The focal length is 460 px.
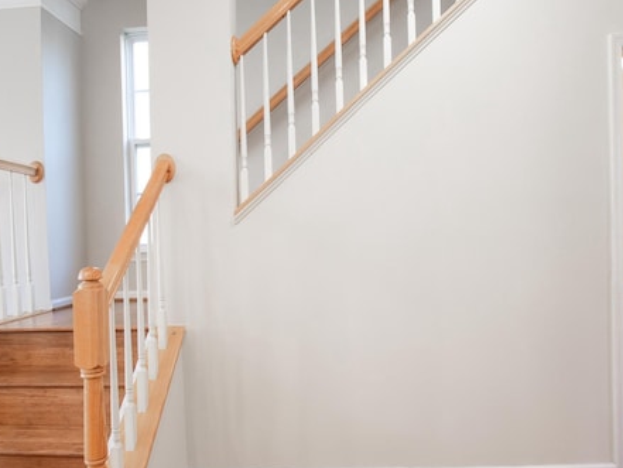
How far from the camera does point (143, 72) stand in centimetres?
368

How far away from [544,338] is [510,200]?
0.68 m

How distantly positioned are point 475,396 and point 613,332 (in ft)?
2.37

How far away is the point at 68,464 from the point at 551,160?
98.4 inches

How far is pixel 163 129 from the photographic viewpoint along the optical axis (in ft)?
7.42

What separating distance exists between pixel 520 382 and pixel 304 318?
3.54ft

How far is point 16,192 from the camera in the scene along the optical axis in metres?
3.14

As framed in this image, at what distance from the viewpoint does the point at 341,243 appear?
86.6 inches

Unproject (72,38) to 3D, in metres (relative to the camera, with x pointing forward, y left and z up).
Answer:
(3.53, 1.77, 1.44)

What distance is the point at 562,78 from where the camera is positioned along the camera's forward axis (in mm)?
2223

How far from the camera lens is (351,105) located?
87.0 inches

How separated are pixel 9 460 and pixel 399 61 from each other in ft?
7.85

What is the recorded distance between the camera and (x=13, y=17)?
10.6 ft

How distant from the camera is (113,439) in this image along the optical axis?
157cm

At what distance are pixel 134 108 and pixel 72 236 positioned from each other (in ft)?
3.61

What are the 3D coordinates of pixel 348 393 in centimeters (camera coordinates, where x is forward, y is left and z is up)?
(217, -18, -77)

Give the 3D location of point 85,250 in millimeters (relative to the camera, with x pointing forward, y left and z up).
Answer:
(3584, 1744, -137)

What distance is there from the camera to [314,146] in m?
2.21
